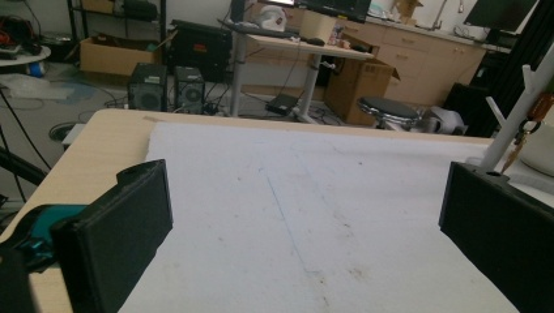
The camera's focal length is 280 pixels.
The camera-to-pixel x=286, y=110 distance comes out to 88.8 in.
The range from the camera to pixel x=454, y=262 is 10.4 in.
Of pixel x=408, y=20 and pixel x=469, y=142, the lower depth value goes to pixel x=469, y=142.
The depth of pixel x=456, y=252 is 10.9 in.
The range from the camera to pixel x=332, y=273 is 8.8 in.
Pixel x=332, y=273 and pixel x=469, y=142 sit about 21.3 in from each other.
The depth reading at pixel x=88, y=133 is 14.9 in.
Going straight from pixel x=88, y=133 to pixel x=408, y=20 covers 127.5 in.
